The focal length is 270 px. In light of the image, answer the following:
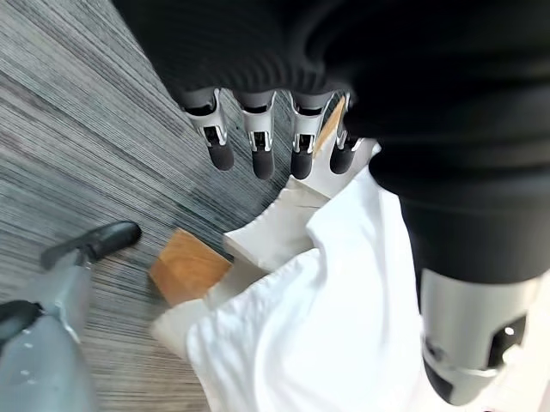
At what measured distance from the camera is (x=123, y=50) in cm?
52.6

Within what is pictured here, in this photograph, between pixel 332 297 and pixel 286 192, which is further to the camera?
pixel 286 192

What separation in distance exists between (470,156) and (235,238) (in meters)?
0.40

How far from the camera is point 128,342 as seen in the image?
0.66 m

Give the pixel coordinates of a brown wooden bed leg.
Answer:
(188, 266)

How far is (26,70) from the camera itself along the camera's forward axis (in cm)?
45.5

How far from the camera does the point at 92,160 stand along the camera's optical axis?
0.54 meters

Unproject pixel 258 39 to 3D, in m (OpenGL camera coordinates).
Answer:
(-0.005, 0.041, -0.061)

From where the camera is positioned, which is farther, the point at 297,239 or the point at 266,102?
the point at 297,239

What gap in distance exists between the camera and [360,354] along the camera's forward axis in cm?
28.3

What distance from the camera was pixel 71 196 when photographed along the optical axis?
1.751ft

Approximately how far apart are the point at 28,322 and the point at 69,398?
0.11m

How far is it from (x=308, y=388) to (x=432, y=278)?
0.26 metres

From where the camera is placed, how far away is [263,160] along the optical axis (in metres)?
0.18

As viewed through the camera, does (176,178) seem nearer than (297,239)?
No

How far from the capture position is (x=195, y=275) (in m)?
0.53

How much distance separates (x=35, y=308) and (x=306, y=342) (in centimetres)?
29.4

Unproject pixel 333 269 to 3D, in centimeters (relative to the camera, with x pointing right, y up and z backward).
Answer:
(5.9, -5.4, -30.0)
